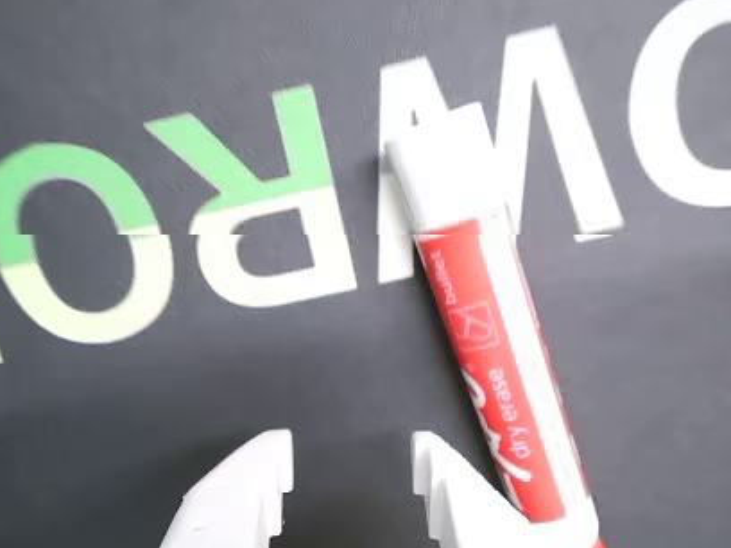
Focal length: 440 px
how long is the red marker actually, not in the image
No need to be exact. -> 0.10 meters end to end.
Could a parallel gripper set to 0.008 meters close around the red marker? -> no
